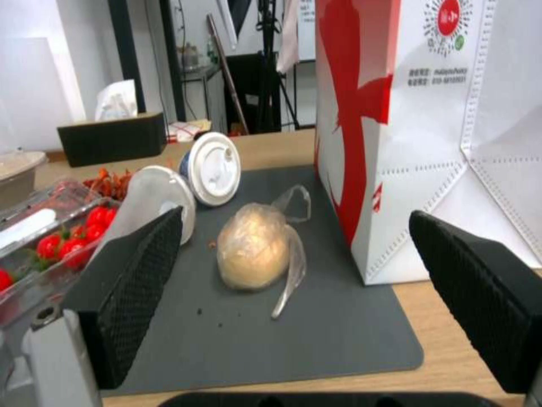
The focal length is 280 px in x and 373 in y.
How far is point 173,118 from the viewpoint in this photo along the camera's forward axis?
1412mm

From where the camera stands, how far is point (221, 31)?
2552mm

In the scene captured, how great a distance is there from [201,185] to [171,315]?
0.629 ft

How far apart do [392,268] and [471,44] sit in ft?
0.551

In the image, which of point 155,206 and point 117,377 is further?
point 155,206

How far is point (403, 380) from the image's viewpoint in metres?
0.215

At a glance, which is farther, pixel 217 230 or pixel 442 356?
pixel 217 230

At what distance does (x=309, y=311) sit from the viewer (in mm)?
276

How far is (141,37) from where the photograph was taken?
1.037 m

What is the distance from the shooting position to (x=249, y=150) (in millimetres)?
708

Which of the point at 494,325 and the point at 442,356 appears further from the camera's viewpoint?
the point at 442,356

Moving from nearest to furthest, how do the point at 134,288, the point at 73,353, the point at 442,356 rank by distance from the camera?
1. the point at 73,353
2. the point at 134,288
3. the point at 442,356

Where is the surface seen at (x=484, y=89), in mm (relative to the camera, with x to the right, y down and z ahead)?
(190, -78, 244)

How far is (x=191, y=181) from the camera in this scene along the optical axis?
0.441 meters

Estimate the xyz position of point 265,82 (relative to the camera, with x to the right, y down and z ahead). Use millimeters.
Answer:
(-50, -698, 2085)

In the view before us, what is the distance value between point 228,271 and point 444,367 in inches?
8.01

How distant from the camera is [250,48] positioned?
2641 millimetres

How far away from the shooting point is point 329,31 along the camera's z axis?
12.12 inches

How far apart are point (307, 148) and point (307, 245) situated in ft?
1.153

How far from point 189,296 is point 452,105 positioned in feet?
0.978

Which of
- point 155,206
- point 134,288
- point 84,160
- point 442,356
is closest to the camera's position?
point 134,288

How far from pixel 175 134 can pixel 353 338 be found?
115.7 cm

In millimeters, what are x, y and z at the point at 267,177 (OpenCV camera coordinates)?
(-9, -41, 547)
